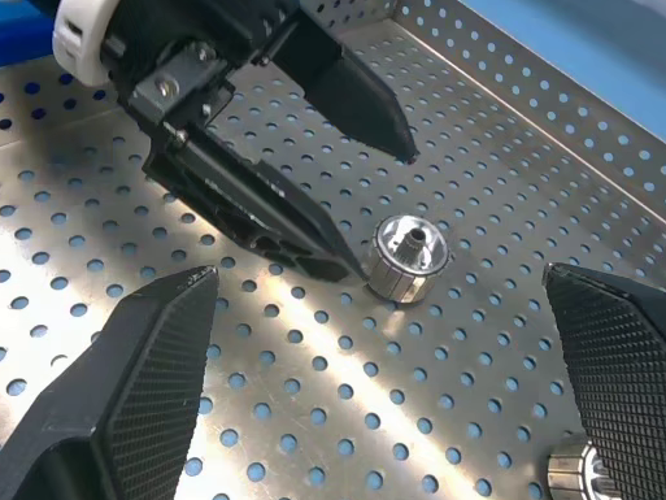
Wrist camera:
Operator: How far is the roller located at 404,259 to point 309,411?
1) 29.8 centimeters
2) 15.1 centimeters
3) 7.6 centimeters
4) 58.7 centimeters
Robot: 3)
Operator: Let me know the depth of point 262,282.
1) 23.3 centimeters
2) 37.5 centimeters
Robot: 1)
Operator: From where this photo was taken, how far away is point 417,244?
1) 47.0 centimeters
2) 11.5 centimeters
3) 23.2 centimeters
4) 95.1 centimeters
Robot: 3)
